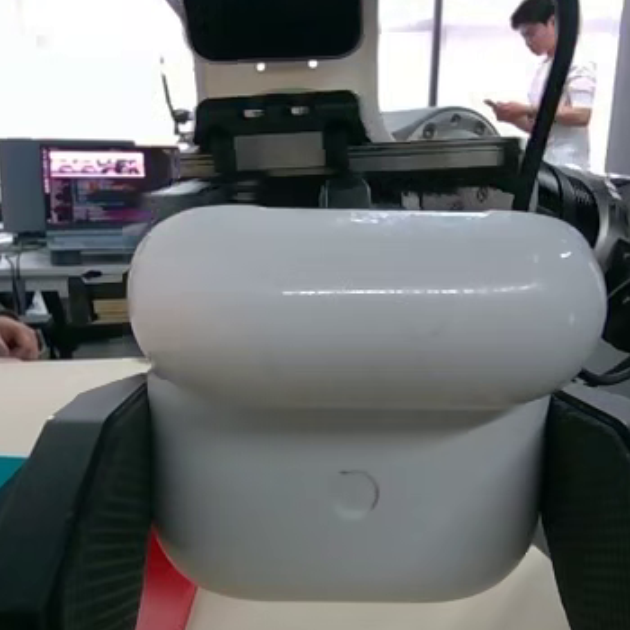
(1) How wide does the hand have to open to take the white case?
Solution: It measures about 0.049 metres.
